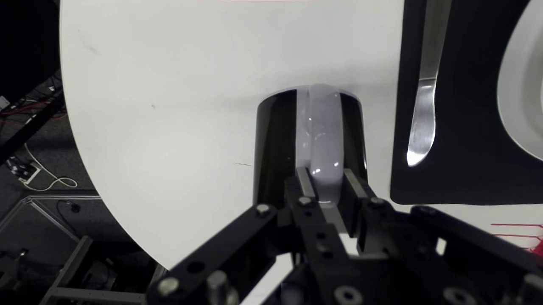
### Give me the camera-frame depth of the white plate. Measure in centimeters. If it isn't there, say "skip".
22.2cm.

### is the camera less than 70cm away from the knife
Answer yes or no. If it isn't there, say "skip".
Yes

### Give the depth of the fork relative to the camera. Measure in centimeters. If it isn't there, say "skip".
skip

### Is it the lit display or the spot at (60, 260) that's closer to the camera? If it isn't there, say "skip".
skip

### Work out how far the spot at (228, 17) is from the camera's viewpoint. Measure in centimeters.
The camera is 23.5cm from the spot at (228, 17).

